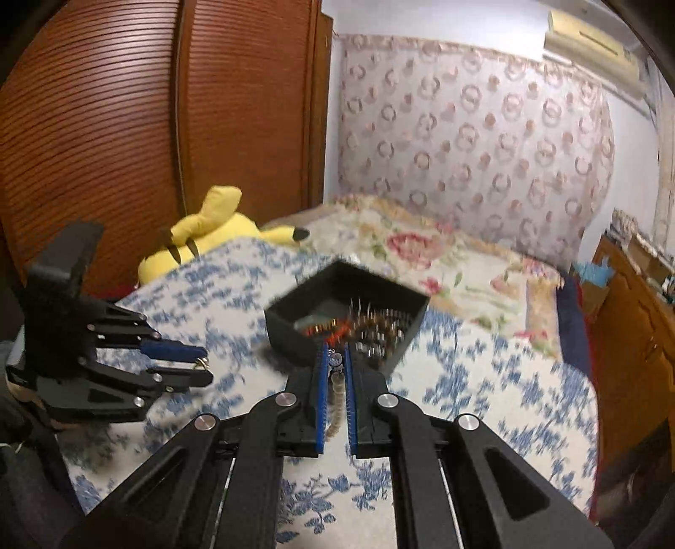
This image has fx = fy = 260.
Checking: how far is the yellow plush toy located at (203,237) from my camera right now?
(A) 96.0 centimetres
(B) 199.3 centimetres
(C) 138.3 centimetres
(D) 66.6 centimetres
(D)
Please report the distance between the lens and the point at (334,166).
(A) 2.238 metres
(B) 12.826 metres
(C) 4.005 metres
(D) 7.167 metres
(A)
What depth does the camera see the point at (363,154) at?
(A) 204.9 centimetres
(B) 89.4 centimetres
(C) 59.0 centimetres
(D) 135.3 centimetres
(A)
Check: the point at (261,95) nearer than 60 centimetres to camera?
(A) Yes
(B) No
(B)
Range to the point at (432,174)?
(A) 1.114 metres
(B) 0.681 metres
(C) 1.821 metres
(C)
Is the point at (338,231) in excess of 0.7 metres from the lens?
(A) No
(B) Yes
(B)
